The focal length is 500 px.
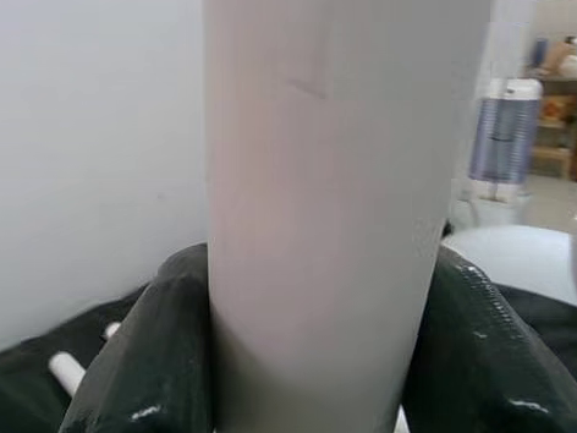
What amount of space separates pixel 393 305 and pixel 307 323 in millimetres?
11

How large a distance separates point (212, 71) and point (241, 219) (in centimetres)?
1.9

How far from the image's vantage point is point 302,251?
0.06m

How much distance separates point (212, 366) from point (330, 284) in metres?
0.03

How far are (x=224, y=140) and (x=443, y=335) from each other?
0.128 ft

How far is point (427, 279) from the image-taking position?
67mm

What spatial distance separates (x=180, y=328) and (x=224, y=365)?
0.041 ft

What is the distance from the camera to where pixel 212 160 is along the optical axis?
0.213ft

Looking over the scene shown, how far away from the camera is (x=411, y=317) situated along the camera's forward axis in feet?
0.22

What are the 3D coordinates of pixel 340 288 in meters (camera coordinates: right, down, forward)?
(0.006, 0.009, 0.061)

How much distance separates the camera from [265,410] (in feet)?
0.23

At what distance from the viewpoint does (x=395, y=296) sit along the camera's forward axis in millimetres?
64

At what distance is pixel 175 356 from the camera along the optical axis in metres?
0.06

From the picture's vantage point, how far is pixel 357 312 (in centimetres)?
6.3

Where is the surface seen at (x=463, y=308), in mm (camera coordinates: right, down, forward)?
(24, 13, 68)

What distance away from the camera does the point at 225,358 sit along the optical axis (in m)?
0.07

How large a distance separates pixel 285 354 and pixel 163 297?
1.9 centimetres

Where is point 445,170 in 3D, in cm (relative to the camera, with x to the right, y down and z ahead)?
(1.9, -0.5, 6.1)
